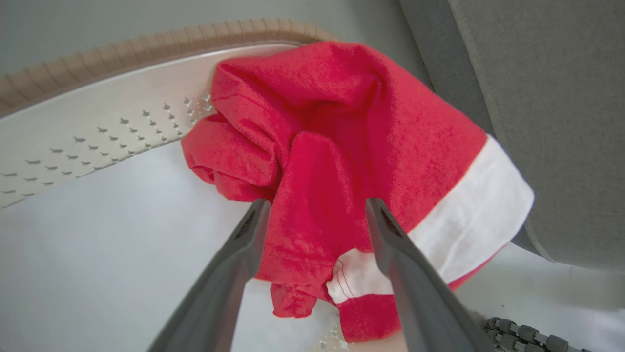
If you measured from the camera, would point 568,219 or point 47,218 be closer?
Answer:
point 47,218
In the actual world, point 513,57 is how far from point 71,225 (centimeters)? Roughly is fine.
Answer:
41
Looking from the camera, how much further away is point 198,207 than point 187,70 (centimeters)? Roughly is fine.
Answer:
8
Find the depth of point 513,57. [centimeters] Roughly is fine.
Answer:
22
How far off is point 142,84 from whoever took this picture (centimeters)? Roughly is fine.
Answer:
13
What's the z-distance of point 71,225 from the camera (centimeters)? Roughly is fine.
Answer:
17
